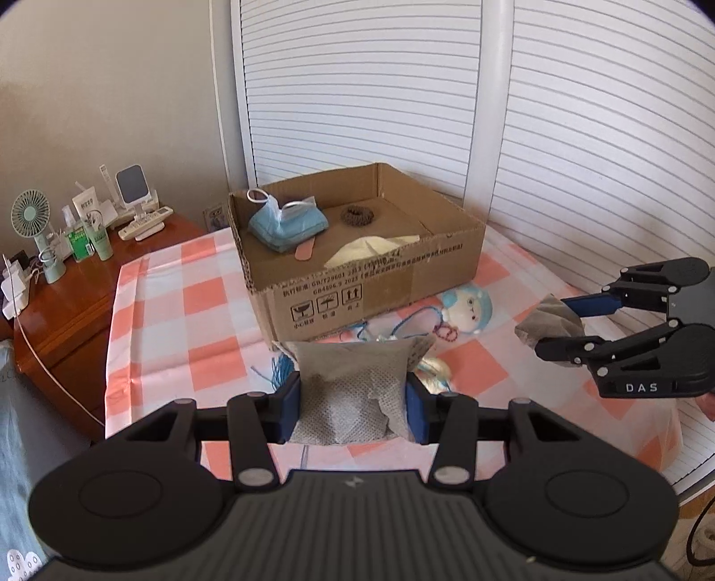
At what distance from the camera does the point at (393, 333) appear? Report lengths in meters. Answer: 0.328 m.
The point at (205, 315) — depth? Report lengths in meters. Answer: 0.355 m.
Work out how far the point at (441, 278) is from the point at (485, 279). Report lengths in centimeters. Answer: 7.8 cm.
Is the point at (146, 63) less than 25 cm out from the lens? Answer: No.
